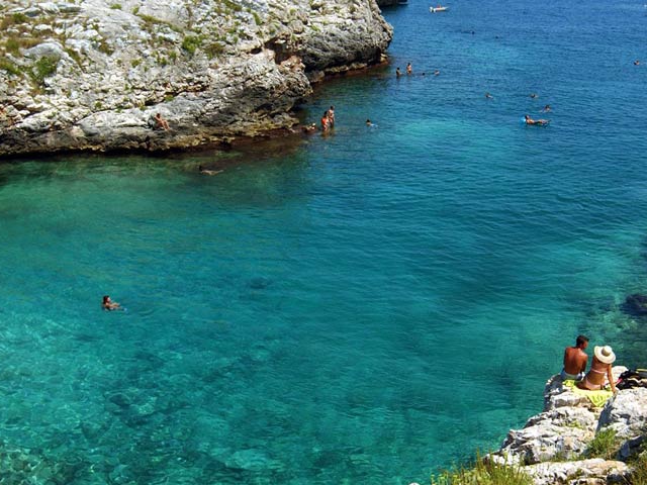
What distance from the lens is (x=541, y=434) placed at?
16283 mm

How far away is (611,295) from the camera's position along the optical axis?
31681 millimetres

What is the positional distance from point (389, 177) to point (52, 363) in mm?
24981

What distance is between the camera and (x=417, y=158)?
48.2m

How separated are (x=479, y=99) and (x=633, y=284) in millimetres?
32295

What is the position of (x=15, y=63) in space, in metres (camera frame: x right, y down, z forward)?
(-18.94, -11.05, 43.59)

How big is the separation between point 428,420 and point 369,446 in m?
2.44

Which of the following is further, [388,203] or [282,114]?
[282,114]

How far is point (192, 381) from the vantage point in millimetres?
25730

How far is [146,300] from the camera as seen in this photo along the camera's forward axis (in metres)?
30.9

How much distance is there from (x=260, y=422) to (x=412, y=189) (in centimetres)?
2300

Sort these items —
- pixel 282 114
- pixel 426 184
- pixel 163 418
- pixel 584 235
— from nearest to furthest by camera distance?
pixel 163 418, pixel 584 235, pixel 426 184, pixel 282 114

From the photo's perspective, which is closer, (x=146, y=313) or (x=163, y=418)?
(x=163, y=418)

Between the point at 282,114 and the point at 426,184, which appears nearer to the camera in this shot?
the point at 426,184

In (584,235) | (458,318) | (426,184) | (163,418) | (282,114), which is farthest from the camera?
(282,114)

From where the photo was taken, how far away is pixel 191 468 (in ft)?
70.9

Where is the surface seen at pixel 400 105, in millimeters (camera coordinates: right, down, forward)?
(6714, -11884, 60239)

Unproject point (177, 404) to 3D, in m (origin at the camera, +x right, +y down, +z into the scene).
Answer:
(-5.08, 5.65, 24.47)

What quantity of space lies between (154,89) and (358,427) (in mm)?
30953

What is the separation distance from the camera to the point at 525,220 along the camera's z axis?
1531 inches

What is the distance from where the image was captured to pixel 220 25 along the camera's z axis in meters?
50.4

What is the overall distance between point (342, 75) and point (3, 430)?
175 feet

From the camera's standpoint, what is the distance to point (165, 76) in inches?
1850
